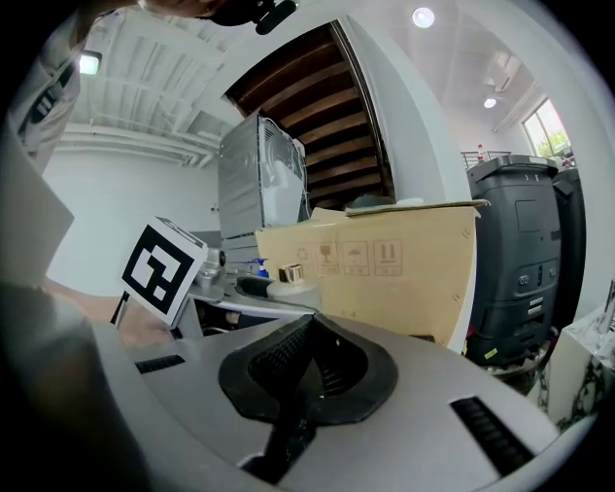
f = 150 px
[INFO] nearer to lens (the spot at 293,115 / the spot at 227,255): spot at 227,255
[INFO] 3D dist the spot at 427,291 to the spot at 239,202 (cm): 97.6
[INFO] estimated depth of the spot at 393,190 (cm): 192.9
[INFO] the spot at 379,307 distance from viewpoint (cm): 27.0
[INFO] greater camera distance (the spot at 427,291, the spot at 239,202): spot at 239,202
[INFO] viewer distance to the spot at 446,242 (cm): 18.8
